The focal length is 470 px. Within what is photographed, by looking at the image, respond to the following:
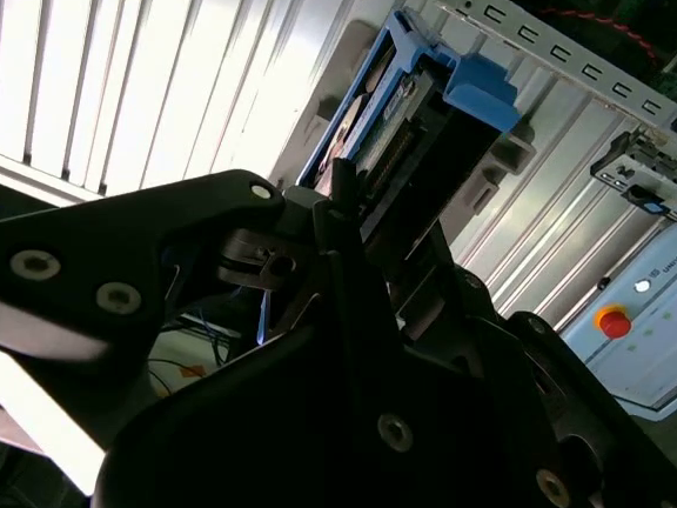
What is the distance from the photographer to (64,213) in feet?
0.262

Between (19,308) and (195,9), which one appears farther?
(195,9)

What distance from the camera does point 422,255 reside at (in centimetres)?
14.1

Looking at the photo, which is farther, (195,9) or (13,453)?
(13,453)

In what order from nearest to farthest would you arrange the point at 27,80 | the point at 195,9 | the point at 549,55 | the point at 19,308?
the point at 19,308
the point at 549,55
the point at 195,9
the point at 27,80

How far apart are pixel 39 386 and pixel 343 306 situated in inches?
1.93

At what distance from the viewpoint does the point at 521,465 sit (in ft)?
0.239

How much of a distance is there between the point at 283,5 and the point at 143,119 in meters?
0.177

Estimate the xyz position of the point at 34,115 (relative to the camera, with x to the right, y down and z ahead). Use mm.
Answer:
(-303, -138, 458)

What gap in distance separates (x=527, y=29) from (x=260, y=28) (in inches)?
9.80

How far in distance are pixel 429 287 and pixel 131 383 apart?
0.270 feet

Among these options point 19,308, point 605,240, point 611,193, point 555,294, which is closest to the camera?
point 19,308

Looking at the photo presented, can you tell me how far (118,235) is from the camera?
8.1 centimetres

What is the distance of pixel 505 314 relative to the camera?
1.864 feet

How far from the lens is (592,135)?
446 mm

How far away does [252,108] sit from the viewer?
1.466 ft

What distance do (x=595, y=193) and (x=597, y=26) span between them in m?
0.265

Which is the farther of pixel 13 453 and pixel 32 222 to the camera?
pixel 13 453

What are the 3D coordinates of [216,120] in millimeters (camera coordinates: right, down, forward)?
(-119, -131, 454)

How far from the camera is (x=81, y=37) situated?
0.416 m

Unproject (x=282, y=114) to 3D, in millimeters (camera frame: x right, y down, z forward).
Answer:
(-54, -135, 448)

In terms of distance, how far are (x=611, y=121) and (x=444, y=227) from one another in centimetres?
18.8

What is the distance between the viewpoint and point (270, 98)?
1.445 feet
